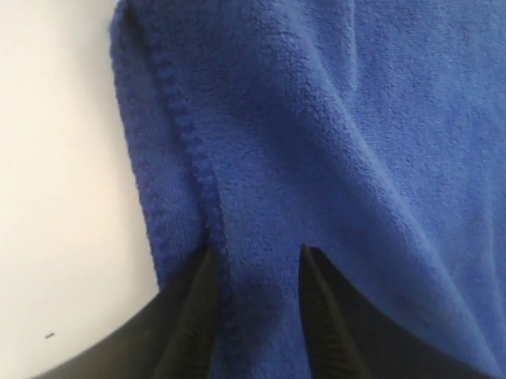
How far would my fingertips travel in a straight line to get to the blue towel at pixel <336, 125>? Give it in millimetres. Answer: The gap is 51 mm.
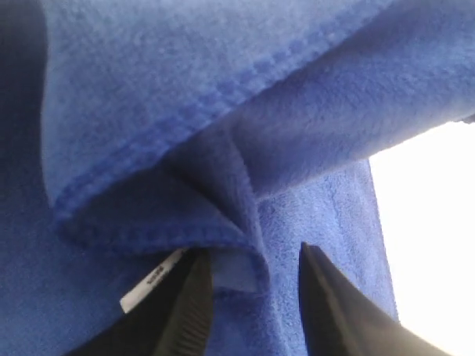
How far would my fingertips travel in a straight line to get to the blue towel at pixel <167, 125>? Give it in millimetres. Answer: The gap is 64 mm.
